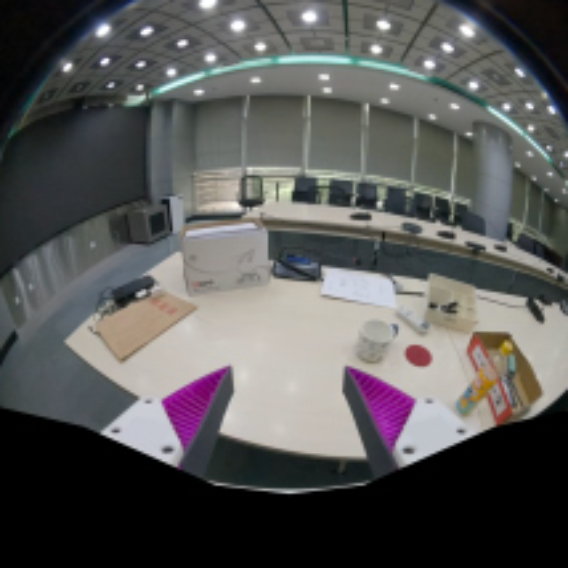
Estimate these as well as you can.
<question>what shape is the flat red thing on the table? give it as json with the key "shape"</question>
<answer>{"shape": "round"}</answer>
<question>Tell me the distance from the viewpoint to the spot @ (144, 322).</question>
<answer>~67.2 centimeters</answer>
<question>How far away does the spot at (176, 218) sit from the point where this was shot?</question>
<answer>~392.2 centimeters</answer>
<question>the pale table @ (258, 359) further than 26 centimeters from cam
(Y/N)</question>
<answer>Y</answer>
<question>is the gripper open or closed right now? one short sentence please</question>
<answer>the gripper is open, with a wide gap between its jaws.</answer>
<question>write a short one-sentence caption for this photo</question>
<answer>a gripper reaches over a cluttered table in a large conference room.</answer>
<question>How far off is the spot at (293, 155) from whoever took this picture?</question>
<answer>~468.9 centimeters</answer>
